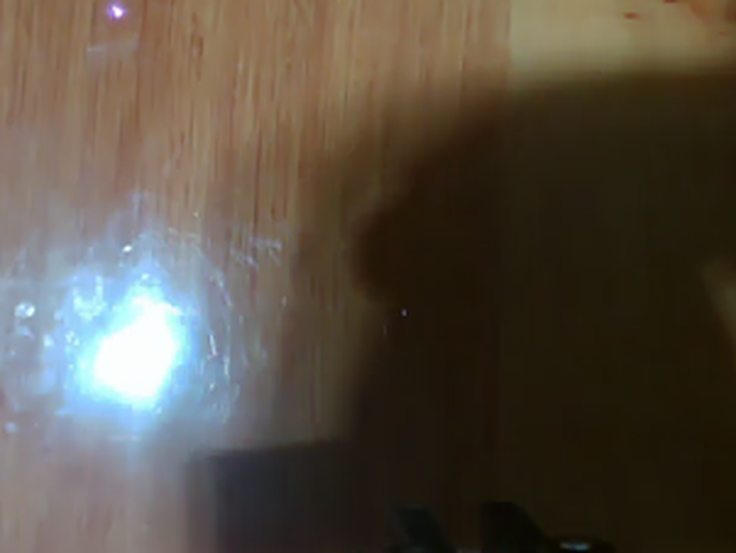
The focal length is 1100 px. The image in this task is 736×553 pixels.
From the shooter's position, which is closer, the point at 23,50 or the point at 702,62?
the point at 23,50

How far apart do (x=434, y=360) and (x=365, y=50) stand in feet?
0.27

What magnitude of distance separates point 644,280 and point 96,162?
0.482 feet

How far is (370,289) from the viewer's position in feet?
0.95

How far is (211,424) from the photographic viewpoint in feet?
0.93

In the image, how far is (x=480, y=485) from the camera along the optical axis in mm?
292

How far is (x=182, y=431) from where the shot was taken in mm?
282

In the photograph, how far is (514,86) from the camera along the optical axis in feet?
0.97

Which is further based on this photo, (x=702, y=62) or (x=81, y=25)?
(x=702, y=62)

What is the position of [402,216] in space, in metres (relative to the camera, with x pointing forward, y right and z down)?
(0.292, 0.009, -0.016)

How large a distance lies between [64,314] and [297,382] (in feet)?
0.21

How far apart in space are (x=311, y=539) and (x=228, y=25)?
0.445 ft

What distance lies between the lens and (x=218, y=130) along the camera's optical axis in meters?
0.29

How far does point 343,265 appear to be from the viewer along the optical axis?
0.949 ft

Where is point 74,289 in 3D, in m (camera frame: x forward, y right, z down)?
(0.280, -0.076, 0.003)

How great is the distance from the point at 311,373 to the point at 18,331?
0.08 metres

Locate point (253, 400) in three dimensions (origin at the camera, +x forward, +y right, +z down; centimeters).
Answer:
(28.5, -3.0, 3.2)

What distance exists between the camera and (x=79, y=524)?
278mm

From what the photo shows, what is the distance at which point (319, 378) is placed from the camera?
28.7 cm

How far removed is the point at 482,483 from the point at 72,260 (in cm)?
12.1
